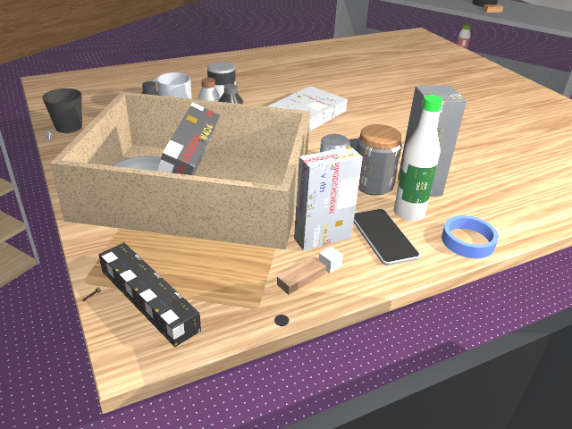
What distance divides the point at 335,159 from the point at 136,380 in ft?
1.42

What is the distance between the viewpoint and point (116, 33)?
4.19 meters

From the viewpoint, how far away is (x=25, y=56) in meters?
3.72

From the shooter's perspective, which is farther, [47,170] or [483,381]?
[47,170]

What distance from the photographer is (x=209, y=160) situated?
1154mm

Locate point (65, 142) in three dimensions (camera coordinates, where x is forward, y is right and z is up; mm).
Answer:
(1197, -486, 159)

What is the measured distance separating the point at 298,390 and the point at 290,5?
4171mm

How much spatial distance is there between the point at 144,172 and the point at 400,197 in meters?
0.46

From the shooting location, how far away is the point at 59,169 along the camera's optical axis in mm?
902

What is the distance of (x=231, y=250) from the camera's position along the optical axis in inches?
36.26

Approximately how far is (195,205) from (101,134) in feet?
0.93

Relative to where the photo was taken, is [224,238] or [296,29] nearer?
[224,238]

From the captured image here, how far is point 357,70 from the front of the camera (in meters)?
1.62

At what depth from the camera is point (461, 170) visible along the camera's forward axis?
3.838ft

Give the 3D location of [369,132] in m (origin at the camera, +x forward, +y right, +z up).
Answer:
(1.036, 0.159, 0.156)

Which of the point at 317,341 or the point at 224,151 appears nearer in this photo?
the point at 224,151

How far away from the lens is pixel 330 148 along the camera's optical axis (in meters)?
0.96
